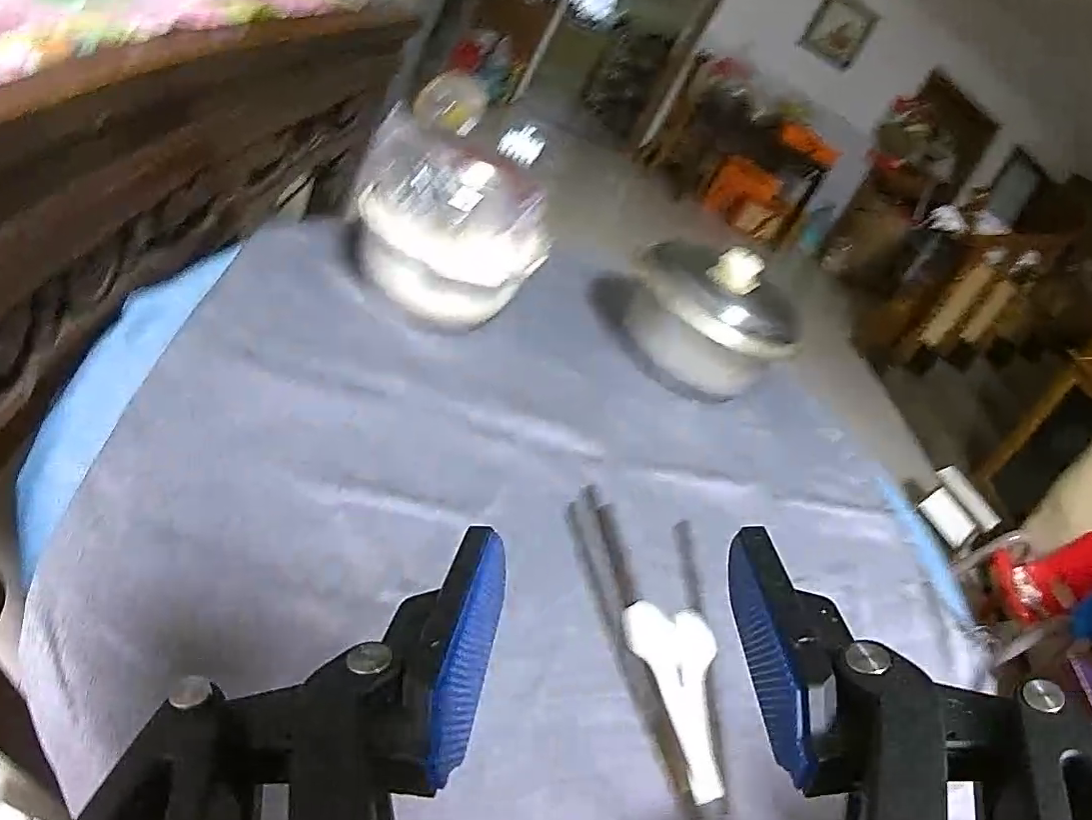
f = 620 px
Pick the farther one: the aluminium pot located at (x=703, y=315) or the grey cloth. the aluminium pot
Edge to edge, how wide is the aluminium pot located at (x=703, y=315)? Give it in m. 0.17 metres
